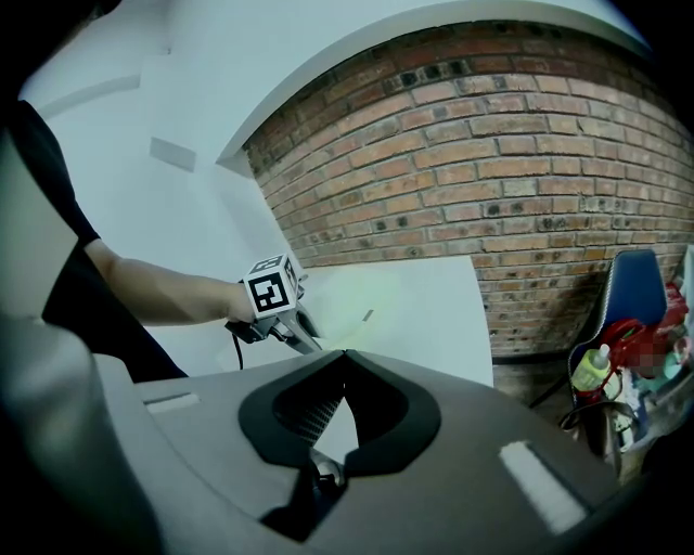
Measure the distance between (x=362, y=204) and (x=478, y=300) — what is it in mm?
459

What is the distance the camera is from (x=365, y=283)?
22.54 inches

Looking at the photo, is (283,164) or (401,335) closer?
(401,335)

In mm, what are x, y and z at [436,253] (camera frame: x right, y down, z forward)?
(306, -61, 534)

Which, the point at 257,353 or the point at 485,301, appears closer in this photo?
the point at 257,353

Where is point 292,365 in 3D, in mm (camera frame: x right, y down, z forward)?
(-32, 53, 80)

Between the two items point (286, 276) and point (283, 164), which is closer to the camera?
point (286, 276)

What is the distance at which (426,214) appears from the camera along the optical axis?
47.5 cm

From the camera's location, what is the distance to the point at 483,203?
37.8 centimetres

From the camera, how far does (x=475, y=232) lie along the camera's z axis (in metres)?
0.434

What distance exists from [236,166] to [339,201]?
531 millimetres

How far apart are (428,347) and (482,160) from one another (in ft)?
1.627

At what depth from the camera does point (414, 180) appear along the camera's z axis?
1.415ft

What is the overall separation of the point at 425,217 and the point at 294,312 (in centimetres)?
46.8

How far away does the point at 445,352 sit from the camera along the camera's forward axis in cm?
27.6

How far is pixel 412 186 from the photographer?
1.462 feet

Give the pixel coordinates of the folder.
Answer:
[364,321]

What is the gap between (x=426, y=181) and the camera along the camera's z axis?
41.9cm
